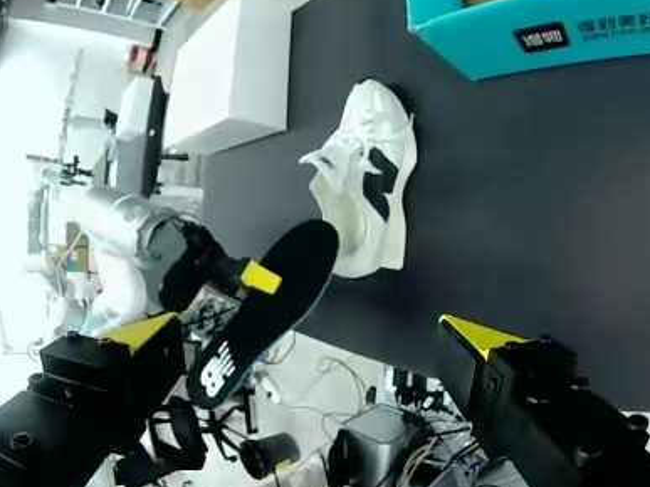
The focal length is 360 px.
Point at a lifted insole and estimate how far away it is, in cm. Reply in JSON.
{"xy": [261, 313], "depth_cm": 36.7}
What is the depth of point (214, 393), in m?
0.319
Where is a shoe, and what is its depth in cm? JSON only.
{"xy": [360, 172], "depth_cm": 46.2}
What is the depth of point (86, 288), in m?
3.643
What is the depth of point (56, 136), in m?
3.581
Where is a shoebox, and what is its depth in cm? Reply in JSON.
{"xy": [578, 20], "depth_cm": 23.6}
